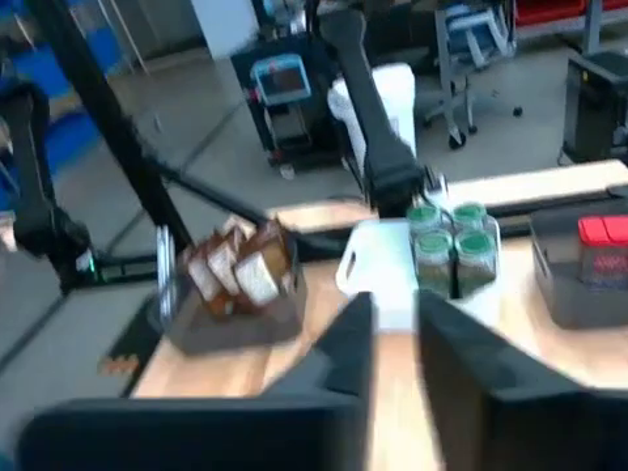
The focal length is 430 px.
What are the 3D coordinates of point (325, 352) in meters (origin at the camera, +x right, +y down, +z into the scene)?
(0.002, 0.020, 0.072)

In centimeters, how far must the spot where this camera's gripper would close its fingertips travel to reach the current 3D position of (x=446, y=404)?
3.7

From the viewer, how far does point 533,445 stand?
45mm

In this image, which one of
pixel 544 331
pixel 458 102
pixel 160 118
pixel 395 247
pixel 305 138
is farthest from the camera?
pixel 160 118

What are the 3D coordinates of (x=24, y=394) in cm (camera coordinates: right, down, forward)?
(-122.7, 67.6, 188.0)

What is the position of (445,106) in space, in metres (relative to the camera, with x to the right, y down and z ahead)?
(0.926, -0.905, 2.890)

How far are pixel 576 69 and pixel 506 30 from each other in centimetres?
69.1

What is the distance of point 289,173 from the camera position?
111.07 inches

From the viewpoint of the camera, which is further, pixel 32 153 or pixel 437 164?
pixel 437 164

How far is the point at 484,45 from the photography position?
270.8 centimetres

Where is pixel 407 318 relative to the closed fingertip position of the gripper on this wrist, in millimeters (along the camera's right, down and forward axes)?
(94, 82, 394)

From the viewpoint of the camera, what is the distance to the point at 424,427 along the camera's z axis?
0.423 m

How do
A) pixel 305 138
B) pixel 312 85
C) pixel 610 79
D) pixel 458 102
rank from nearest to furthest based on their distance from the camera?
1. pixel 610 79
2. pixel 312 85
3. pixel 305 138
4. pixel 458 102

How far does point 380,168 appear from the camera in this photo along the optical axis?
1.909 ft

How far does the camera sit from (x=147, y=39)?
5356 mm

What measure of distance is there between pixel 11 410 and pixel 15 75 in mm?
1549

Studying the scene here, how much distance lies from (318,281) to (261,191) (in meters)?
2.110

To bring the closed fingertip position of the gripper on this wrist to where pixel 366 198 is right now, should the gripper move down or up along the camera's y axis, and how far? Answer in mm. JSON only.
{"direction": "up", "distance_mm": 73}

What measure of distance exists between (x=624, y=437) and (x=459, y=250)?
44.8 centimetres

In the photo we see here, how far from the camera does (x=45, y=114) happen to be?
2.884 feet

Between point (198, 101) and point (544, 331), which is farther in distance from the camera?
point (198, 101)

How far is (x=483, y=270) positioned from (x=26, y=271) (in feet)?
10.165

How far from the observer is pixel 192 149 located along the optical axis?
11.878 ft

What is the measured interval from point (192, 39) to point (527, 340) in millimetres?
5800

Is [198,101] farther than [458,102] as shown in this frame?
Yes

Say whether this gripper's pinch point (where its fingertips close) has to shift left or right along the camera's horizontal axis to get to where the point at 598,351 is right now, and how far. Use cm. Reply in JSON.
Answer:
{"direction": "right", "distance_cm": 29.1}

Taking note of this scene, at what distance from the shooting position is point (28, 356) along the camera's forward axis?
208.3 centimetres
